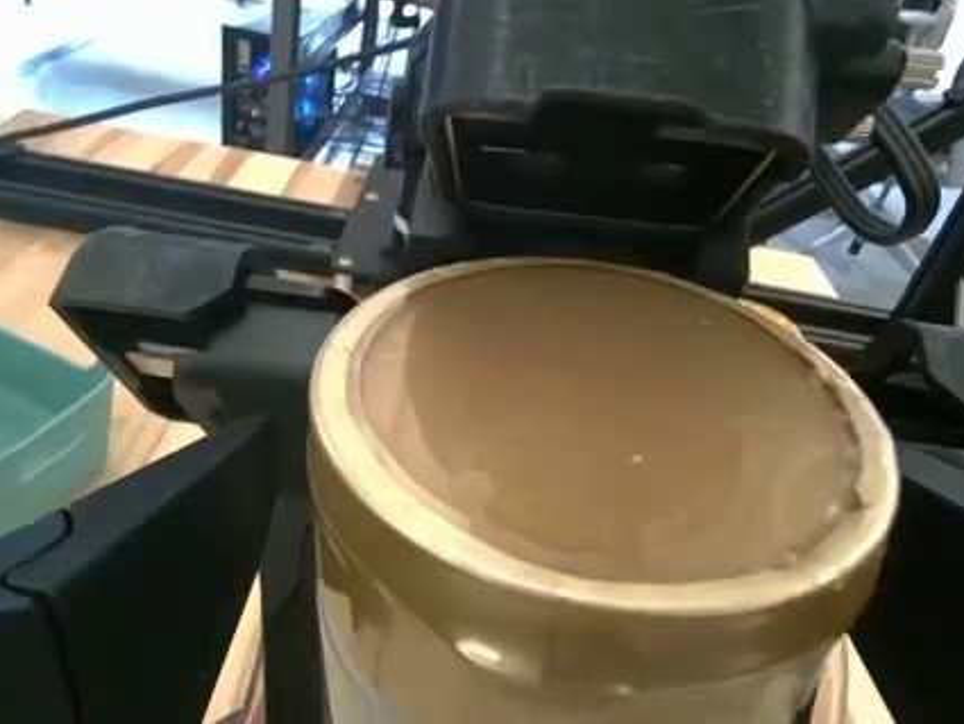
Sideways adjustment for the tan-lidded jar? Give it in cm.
0.3cm right
